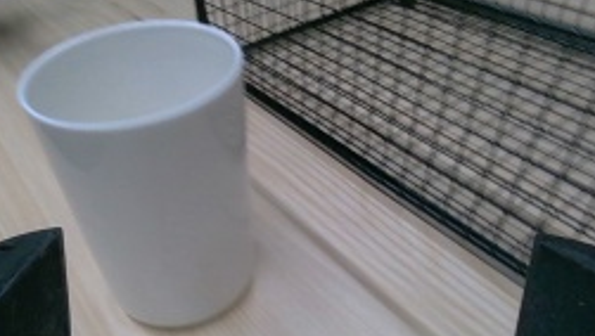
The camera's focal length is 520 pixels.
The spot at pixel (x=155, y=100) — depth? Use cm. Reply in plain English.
Somewhere near 20.5 centimeters.
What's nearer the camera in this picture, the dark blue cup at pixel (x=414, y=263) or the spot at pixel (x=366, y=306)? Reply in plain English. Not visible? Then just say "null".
null
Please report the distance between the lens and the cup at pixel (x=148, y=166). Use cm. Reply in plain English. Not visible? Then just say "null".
14.8 centimeters from the camera.
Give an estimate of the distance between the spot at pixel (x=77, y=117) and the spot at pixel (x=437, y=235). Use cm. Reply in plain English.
Straight line: 16.8 centimeters.
